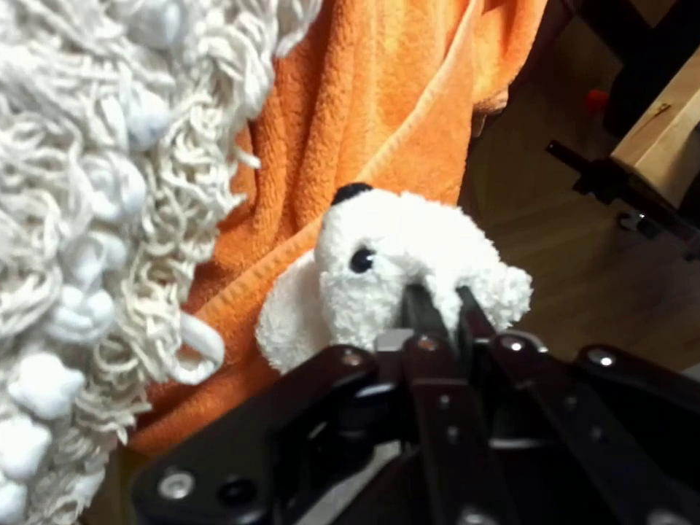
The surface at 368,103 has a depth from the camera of 0.254 m.
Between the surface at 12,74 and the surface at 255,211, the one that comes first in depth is the surface at 12,74.
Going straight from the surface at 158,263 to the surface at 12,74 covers 0.062 m.
